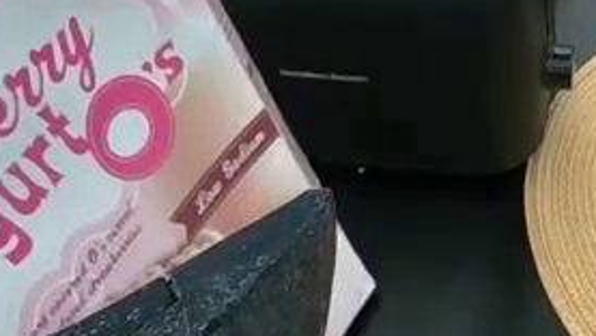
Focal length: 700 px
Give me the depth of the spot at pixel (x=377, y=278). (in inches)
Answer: About 17.2 inches
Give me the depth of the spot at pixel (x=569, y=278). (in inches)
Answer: About 15.6 inches
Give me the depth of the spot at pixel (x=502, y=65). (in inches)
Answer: About 14.7 inches
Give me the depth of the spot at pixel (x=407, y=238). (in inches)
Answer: About 17.7 inches
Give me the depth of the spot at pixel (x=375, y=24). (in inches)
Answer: About 14.6 inches
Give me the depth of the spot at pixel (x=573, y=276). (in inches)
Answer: About 15.6 inches
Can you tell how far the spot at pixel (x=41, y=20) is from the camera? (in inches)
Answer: About 9.4 inches
